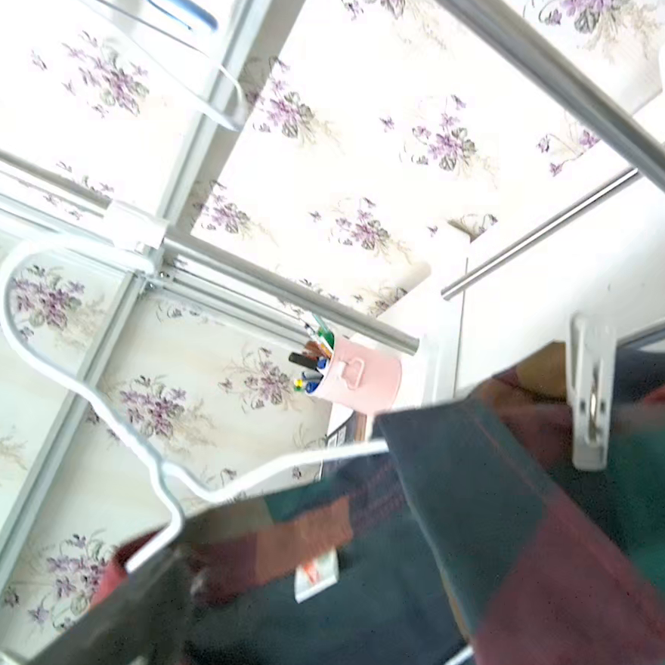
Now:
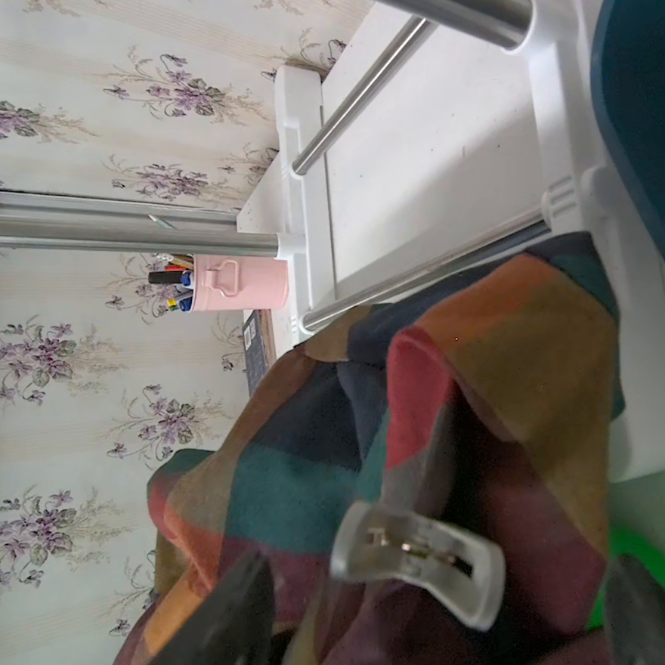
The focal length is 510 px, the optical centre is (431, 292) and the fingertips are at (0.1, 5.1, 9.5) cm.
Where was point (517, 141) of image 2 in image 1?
[661, 280]
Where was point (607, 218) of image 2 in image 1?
out of view
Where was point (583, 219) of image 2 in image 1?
out of view
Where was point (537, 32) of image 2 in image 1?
out of view
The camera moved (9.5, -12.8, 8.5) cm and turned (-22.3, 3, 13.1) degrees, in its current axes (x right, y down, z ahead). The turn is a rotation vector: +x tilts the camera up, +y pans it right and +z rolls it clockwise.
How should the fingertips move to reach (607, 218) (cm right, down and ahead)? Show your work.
Same point in image 1: out of view, so can't triangulate
Depth by eye ≈ 22.6 cm
Right of the camera ≈ 7.8 cm
Down from the camera ≈ -3.1 cm
Offset = (right, down, depth) - fingertips = (7.8, -3.1, 22.6) - (0.1, 5.1, 9.5) = (7.7, -8.2, 13.1) cm
Is that point where the fingertips would close? no
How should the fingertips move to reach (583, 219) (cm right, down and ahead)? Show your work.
Same point in image 1: out of view, so can't triangulate
Depth by eye ≈ 22.4 cm
Right of the camera ≈ 6.7 cm
Down from the camera ≈ -3.0 cm
Offset = (right, down, depth) - fingertips = (6.7, -3.0, 22.4) - (0.1, 5.1, 9.5) = (6.6, -8.1, 12.9) cm
Is that point where the fingertips would close? no
